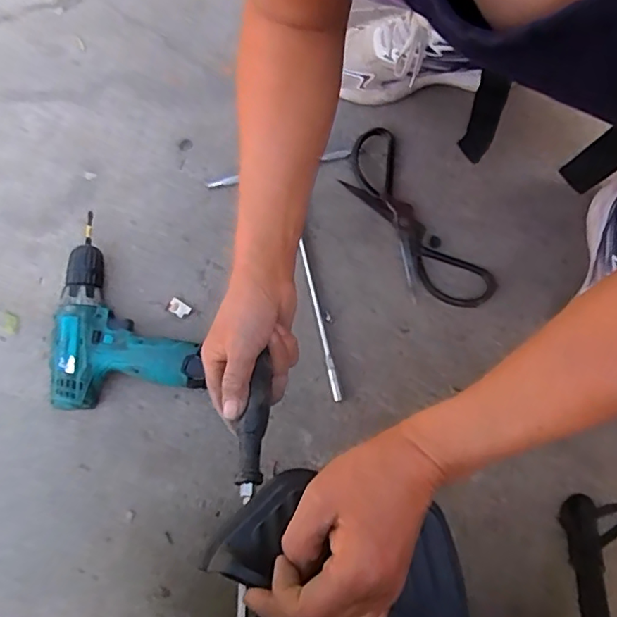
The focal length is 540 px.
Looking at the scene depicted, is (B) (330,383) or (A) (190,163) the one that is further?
(A) (190,163)

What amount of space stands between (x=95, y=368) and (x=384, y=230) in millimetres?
358

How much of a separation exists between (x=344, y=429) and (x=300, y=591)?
0.315m

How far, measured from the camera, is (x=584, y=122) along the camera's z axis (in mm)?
638

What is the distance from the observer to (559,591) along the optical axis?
0.544 meters

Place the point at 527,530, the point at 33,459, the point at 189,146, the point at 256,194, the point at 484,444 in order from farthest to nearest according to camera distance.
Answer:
the point at 189,146
the point at 33,459
the point at 527,530
the point at 256,194
the point at 484,444

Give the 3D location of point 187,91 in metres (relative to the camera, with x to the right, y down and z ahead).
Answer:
(-0.157, -0.280, 0.698)

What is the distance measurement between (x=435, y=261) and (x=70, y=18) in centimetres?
57.8

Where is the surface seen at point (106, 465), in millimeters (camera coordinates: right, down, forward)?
(-222, 174, 608)

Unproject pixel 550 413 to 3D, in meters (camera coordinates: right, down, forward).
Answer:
(0.137, 0.060, 0.301)

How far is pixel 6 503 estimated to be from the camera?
0.609 meters

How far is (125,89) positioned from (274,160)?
37.5cm

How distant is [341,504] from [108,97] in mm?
616

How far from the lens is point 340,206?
639 mm

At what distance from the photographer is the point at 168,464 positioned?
60.9 cm

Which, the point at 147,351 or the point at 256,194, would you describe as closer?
the point at 256,194

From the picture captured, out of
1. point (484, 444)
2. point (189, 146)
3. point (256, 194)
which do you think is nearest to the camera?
point (484, 444)

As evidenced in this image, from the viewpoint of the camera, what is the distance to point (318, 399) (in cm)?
60.8

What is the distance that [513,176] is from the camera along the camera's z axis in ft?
2.108

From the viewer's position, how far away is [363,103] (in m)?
0.660

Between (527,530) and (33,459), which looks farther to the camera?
(33,459)

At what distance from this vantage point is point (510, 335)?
0.598 m

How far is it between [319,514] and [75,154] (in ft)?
1.880
